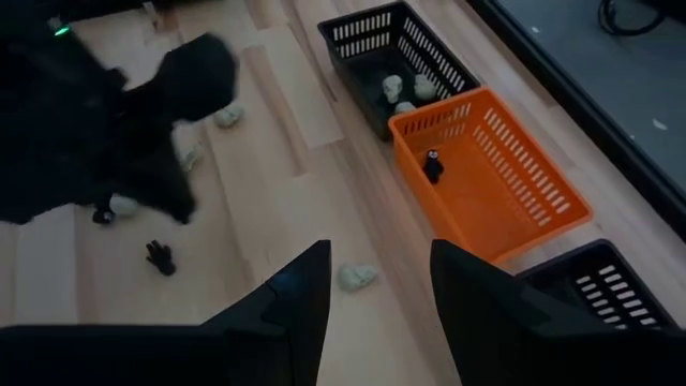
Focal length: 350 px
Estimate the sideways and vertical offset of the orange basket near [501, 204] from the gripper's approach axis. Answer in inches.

It's 5.6in to the right and 2.8in down.

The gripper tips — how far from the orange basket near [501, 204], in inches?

I estimate 10.7in.

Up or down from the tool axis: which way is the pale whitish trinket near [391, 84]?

It's up.

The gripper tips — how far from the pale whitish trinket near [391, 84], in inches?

I estimate 12.5in.

